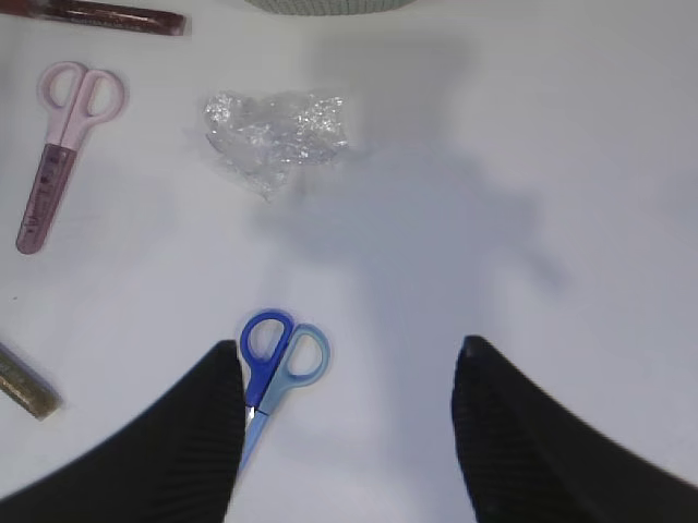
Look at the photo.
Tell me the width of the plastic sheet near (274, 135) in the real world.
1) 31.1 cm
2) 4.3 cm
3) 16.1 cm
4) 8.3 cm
4
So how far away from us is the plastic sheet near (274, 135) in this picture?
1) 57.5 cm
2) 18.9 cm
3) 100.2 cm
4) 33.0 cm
4
